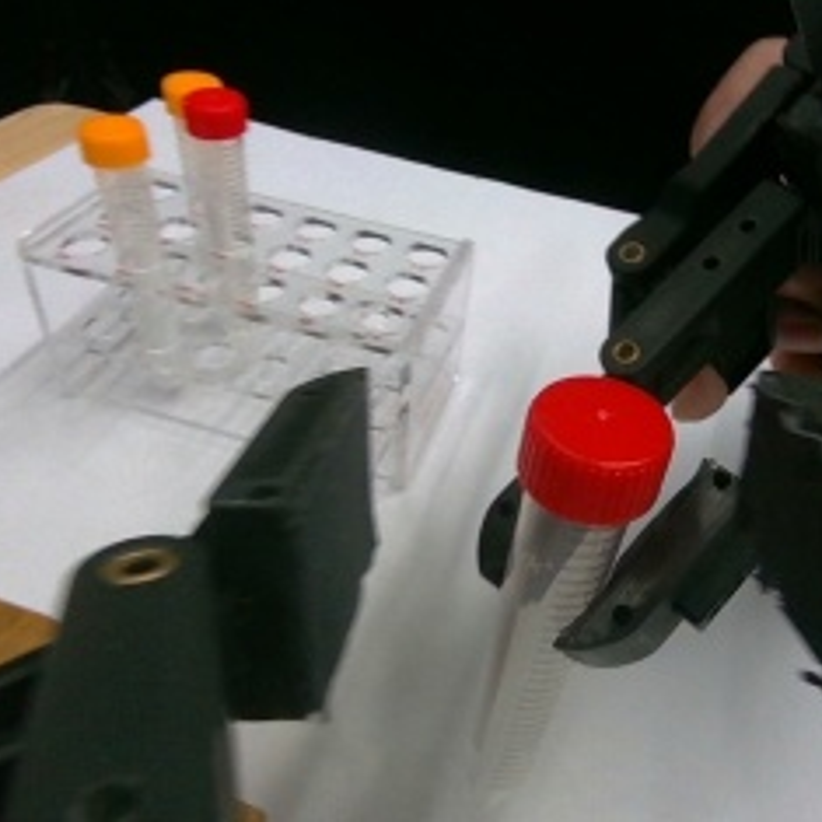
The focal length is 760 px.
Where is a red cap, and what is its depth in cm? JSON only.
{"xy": [599, 431], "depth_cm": 10.9}
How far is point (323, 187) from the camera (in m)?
0.48
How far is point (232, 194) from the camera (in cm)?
27.8
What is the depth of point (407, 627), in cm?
25.9
